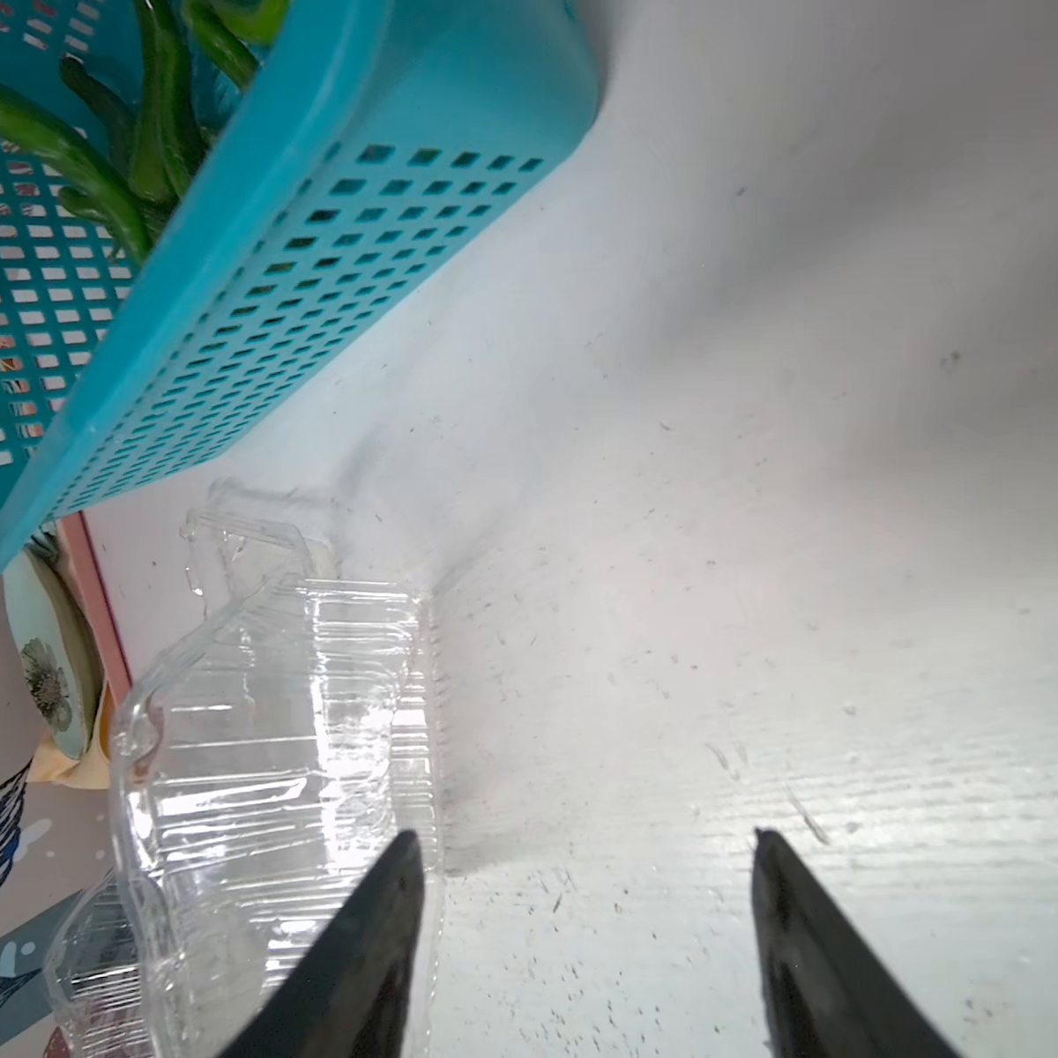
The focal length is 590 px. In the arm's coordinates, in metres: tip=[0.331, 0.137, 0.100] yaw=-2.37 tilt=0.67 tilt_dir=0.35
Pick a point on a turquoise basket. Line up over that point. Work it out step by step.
Turquoise basket: pixel (90, 372)
Where the gripper would land: (777, 664)
Error right in the picture: about -0.148 m
Error up in the picture: about 0.073 m
Picture right, in the arm's axes = (cos(yaw), sin(yaw)) = (cos(-2.37), sin(-2.37)) = (-0.717, -0.697)
Picture up, in the arm's axes = (-sin(yaw), cos(yaw)) = (0.697, -0.717)
Move = error right * picture right + error up * picture up = -0.148 * (-0.717, -0.697) + 0.073 * (0.697, -0.717) = (0.157, 0.051) m
Goal = tip + move = (0.331, 0.137) + (0.157, 0.051) = (0.488, 0.188) m
Length of the move = sqrt(0.157^2 + 0.051^2) = 0.165 m
Lined up before moving (within 0.02 m)? 0.165 >= 0.02, so no
